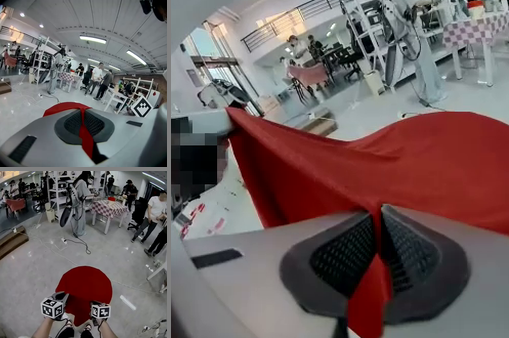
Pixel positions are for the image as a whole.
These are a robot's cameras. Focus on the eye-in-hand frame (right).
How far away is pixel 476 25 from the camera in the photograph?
0.647 meters

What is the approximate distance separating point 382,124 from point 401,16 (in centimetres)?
113.7

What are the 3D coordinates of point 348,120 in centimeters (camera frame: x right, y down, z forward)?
(10.9, -69.8, 218.0)

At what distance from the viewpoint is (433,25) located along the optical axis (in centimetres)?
188.7

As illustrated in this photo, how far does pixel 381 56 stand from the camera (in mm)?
1727

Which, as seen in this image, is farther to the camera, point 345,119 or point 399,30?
point 345,119

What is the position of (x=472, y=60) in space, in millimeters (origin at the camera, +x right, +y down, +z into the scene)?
(1977, -1632, 1413)

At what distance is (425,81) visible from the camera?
1280mm

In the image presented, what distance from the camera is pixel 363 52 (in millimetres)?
2083

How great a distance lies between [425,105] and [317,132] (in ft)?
4.969

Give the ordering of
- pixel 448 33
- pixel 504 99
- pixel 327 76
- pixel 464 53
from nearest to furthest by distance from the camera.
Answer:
pixel 504 99 < pixel 448 33 < pixel 464 53 < pixel 327 76

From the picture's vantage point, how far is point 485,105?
93.1 centimetres

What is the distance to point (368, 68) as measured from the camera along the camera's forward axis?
2.151 metres

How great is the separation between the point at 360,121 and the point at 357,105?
2.038 ft

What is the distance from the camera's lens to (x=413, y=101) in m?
1.605

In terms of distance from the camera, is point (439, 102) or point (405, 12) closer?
point (405, 12)

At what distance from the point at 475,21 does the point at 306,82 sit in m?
3.011
